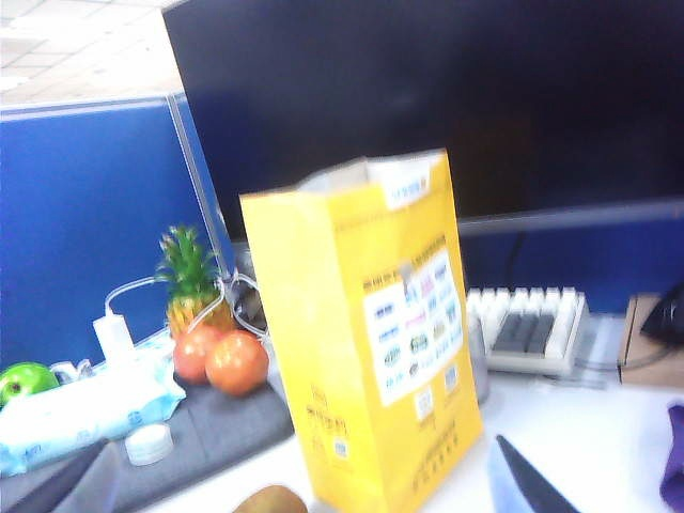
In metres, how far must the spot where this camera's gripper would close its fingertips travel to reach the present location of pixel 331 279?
0.24

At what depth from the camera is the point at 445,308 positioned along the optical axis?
0.41m

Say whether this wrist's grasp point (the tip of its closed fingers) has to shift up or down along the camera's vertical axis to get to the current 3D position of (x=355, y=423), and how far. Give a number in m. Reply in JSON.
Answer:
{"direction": "down", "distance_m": 0.090}

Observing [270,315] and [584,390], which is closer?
[270,315]

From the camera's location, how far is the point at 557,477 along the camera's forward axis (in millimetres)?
407

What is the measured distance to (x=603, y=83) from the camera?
438 mm

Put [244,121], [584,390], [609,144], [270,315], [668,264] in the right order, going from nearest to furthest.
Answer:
[270,315] → [609,144] → [584,390] → [668,264] → [244,121]

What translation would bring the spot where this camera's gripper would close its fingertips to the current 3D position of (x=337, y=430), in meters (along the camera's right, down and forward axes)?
(0.000, 0.101, 0.289)

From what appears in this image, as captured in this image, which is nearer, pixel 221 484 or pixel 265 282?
pixel 265 282

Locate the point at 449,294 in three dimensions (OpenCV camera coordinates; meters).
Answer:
(0.086, 0.033, 0.411)

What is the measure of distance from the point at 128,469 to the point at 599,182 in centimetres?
56.0

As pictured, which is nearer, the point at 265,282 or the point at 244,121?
the point at 265,282

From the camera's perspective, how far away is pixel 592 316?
0.66m

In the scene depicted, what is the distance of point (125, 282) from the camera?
0.86m

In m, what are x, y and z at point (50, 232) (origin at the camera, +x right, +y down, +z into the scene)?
(-0.469, -0.035, 0.771)

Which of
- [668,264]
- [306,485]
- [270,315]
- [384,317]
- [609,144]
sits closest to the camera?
[306,485]

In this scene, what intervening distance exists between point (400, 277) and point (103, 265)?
2.162ft

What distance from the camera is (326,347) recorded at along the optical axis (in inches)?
14.15

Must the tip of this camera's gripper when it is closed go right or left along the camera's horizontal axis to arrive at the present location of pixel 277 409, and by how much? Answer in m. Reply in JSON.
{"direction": "left", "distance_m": 0.073}

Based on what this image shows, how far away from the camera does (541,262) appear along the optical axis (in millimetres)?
661

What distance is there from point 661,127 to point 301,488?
0.47 meters

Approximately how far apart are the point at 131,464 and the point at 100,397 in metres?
0.12

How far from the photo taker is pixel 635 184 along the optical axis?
455 millimetres

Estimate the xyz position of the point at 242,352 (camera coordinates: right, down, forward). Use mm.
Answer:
(-130, 119, 596)

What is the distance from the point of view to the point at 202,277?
2.538 ft

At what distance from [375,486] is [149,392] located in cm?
35.5

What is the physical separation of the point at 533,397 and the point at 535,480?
474mm
